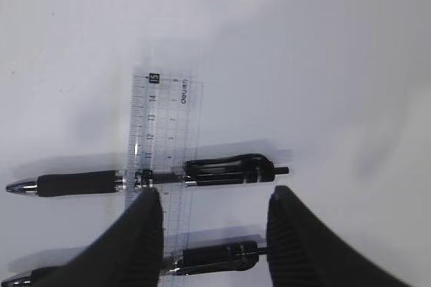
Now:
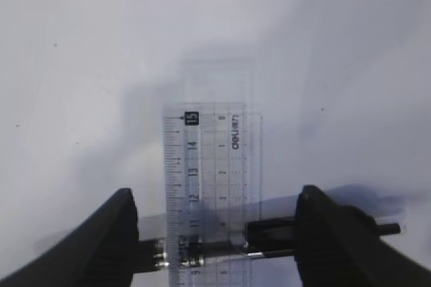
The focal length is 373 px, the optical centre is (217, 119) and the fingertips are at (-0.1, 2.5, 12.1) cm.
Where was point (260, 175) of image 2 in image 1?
[198, 128]
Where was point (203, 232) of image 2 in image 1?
[154, 163]
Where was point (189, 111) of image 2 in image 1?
[153, 73]
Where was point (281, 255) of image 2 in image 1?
[210, 184]
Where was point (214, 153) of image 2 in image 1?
[168, 105]
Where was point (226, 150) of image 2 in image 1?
[177, 104]
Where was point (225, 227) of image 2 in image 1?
[171, 160]
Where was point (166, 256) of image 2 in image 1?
[125, 181]
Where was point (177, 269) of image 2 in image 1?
[132, 190]
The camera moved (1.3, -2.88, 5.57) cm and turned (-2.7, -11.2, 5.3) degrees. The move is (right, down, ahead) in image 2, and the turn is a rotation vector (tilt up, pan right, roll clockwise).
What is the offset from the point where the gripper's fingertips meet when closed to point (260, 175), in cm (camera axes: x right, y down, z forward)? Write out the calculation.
In image 1: (198, 128)
Lens distortion: small
Corrected for the turn = (198, 128) rotated by (2.7, 11.2, -5.3) degrees = (271, 109)
Disparity in y = 109 - 175 = -66 px
Pixels from centre = 109 - 119 = -10 px
Depth = (focal length · move down - pixels from centre · move ahead) / disparity = (373 · (-2.88) - (-10) · 5.57) / (-66) = (-1074.24 - (-55.7)) / (-66) = -1018.54 / (-66) = 15.4 cm
Right of the camera = (x - centre x) · depth / focal length = (260 - 217) · 15.4 / 373 = 1.8 cm
Down from the camera = (y - centre y) · depth / focal length = (175 - 119) · 15.4 / 373 = 2.3 cm
Offset = (right, down, depth) - fingertips = (1.8, 2.3, 15.4) - (-0.1, 2.5, 12.1) = (1.9, -0.2, 3.3) cm
Would closing now pinch that exact spot? no
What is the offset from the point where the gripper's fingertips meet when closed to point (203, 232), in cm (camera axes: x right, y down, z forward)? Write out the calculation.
In image 1: (154, 163)
Lens distortion: small
Corrected for the turn = (154, 163) rotated by (2.7, 11.2, -5.3) degrees = (231, 147)
Disparity in y = 147 - 232 = -85 px
Pixels from centre = 147 - 119 = 28 px
Depth = (focal length · move down - pixels from centre · move ahead) / disparity = (373 · (-2.88) - 28 · 5.57) / (-85) = (-1074.24 - 155.96) / (-85) = -1230.2 / (-85) = 14.5 cm
Right of the camera = (x - centre x) · depth / focal length = (203 - 217) · 14.5 / 373 = -0.5 cm
Down from the camera = (y - centre y) · depth / focal length = (232 - 119) · 14.5 / 373 = 4.4 cm
Offset = (right, down, depth) - fingertips = (-0.5, 4.4, 14.5) - (-0.1, 2.5, 12.1) = (-0.4, 1.9, 2.4) cm
Would closing now pinch that exact spot? no
